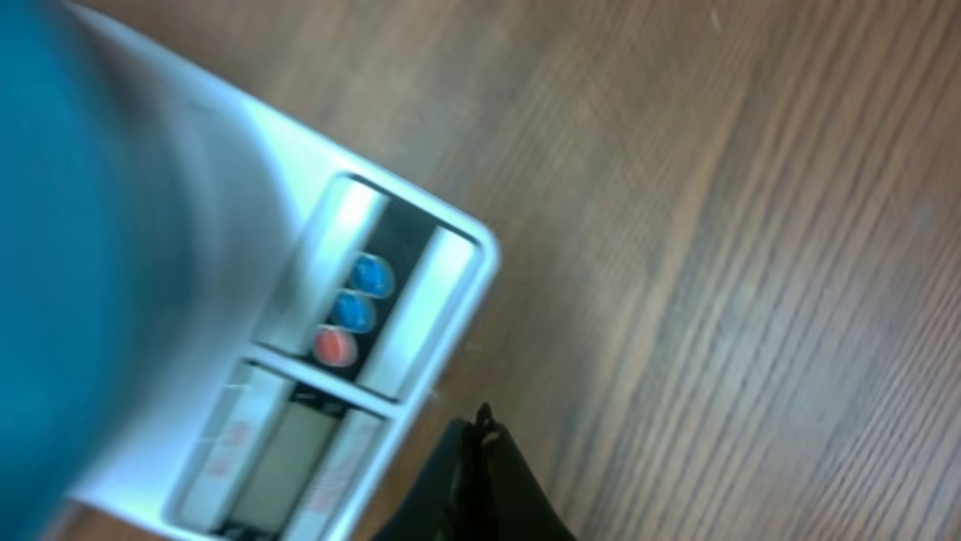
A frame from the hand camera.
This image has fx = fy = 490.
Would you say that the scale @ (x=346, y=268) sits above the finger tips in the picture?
yes

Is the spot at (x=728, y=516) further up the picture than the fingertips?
no

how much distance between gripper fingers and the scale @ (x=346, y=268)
~3.7 in

